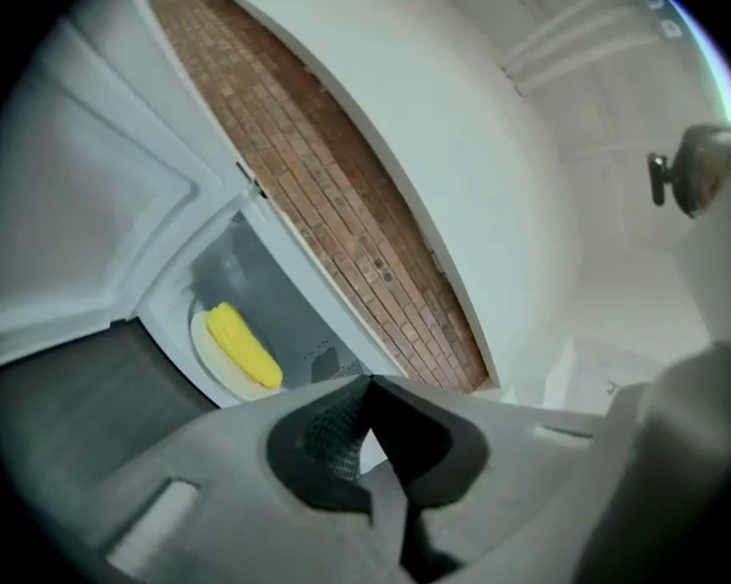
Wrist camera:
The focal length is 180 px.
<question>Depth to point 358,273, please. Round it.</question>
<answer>Estimated at 71 centimetres.</answer>
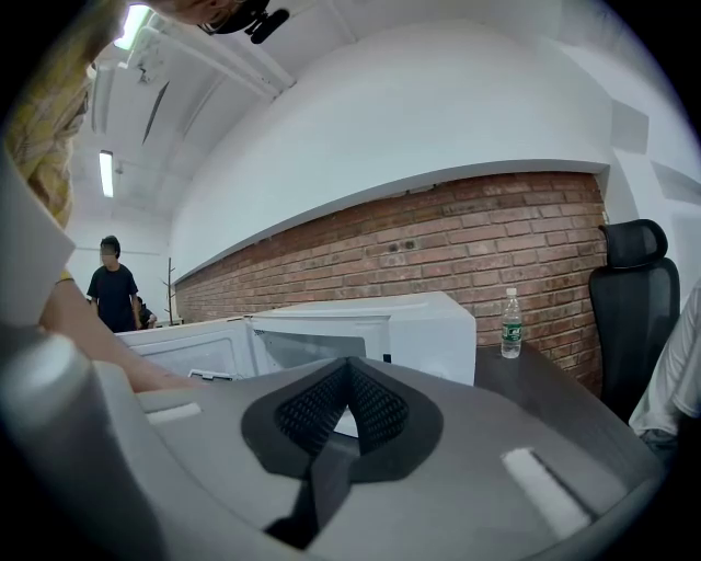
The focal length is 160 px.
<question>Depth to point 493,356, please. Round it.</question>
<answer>Estimated at 42 centimetres.</answer>
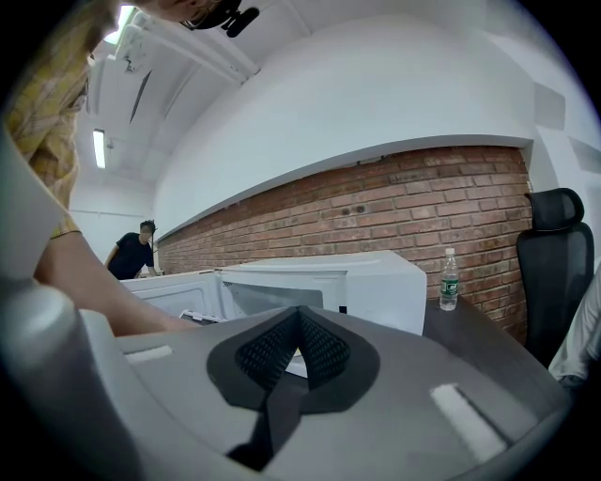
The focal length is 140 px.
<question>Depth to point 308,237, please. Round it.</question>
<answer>Estimated at 76 centimetres.</answer>
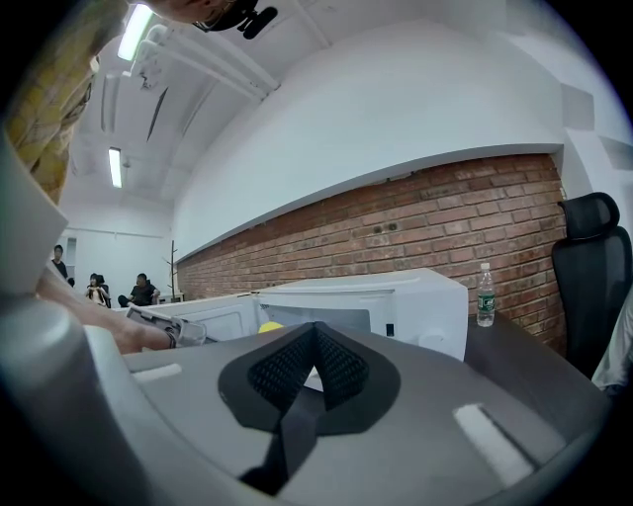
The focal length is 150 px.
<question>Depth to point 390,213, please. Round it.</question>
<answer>Estimated at 65 centimetres.</answer>
